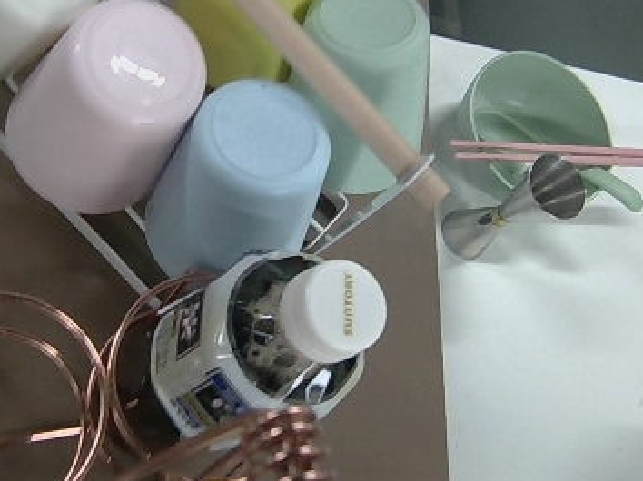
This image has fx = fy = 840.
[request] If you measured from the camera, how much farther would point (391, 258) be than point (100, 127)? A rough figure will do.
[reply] Around 8 in deeper.
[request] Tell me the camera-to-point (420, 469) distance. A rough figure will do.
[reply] The camera is 19 in from point (420, 469).
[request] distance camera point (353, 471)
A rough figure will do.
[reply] Approximately 19 in.
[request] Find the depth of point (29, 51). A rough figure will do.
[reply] It's 14 in away.
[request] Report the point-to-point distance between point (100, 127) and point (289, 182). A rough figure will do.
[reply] approx 3 in
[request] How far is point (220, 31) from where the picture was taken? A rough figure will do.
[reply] Maybe 15 in.
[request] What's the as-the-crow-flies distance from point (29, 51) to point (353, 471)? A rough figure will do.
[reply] About 11 in, straight-line.
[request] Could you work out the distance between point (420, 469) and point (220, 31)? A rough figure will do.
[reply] 11 in
